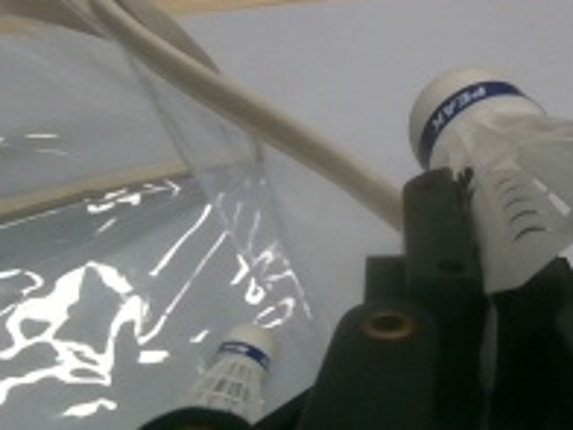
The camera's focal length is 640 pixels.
[request] Which is nearer to us in this shot, pixel (469,396) or pixel (1,194)? Tell me briefly.
[reply] Looks like pixel (469,396).
[request] how far away is pixel (378,121) from the camera in this shot
Give it in millimeters. Answer in a sentence.
[reply] I'd estimate 394 millimetres.
[request] what is distance of pixel (65,150) to the camera
Give it in millimeters. Tell me briefly.
[reply] Roughly 348 millimetres from the viewpoint.
